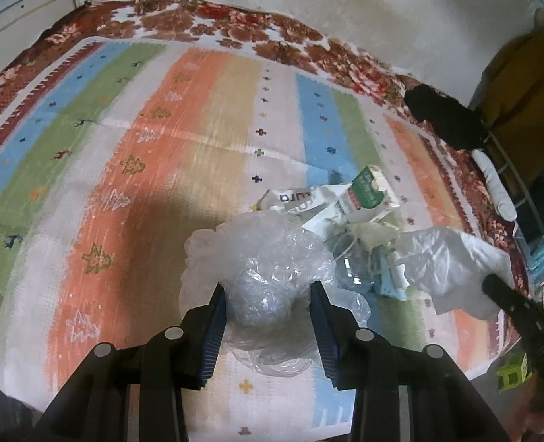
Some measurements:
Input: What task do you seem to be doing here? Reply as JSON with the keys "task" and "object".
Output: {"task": "picking up or handling an item on a cloth-covered table", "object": "crumpled clear plastic"}
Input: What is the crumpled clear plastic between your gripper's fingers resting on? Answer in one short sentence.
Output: It is resting on a striped, patterned cloth.
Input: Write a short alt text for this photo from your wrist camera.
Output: Gripper over crumpled plastic on striped cloth
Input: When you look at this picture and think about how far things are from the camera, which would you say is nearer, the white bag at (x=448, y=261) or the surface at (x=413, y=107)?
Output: The white bag at (x=448, y=261) is the nearer one.
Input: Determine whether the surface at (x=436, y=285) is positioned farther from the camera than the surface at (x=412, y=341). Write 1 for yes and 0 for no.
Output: 0
